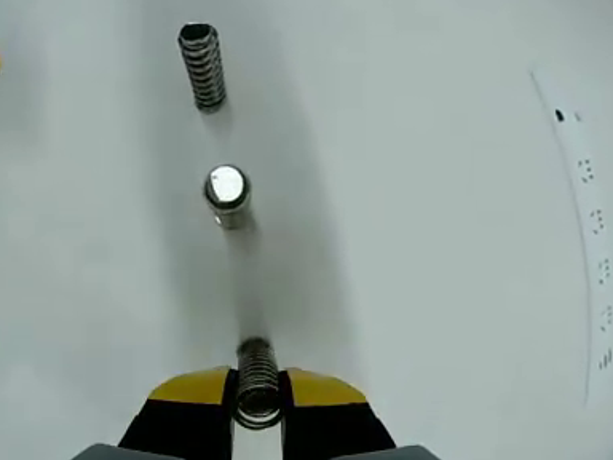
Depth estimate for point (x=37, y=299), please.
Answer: 130 mm
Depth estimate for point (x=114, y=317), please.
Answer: 138 mm
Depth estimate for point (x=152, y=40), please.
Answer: 156 mm
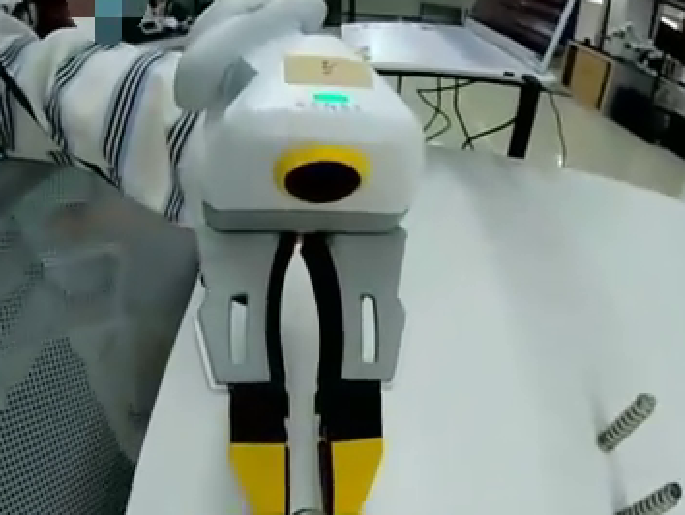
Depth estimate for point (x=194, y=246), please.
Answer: 363 mm
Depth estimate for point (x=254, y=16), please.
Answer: 113 mm
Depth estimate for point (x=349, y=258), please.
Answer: 161 mm
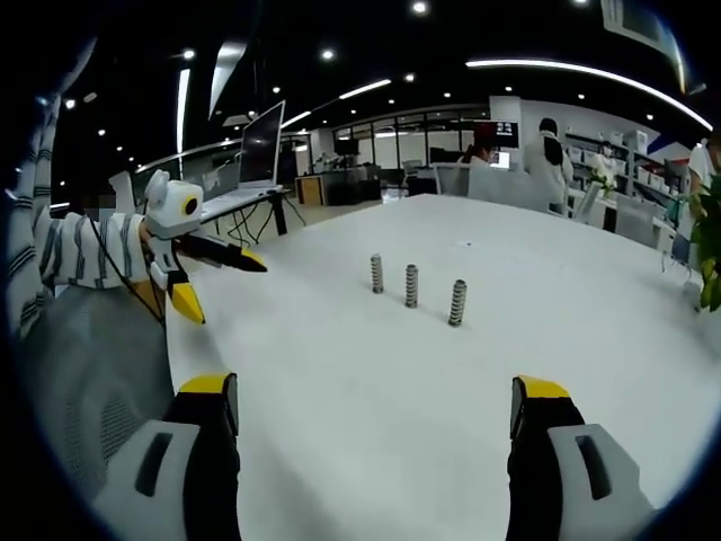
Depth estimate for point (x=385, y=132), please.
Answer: 5497 mm
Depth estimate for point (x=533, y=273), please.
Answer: 366 mm
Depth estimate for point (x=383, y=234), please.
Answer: 602 mm
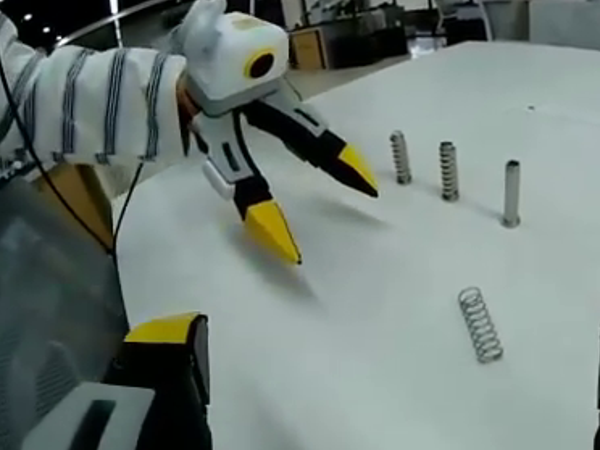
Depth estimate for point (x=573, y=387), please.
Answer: 128 mm
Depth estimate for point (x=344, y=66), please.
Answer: 4660 mm
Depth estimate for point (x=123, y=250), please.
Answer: 417 mm
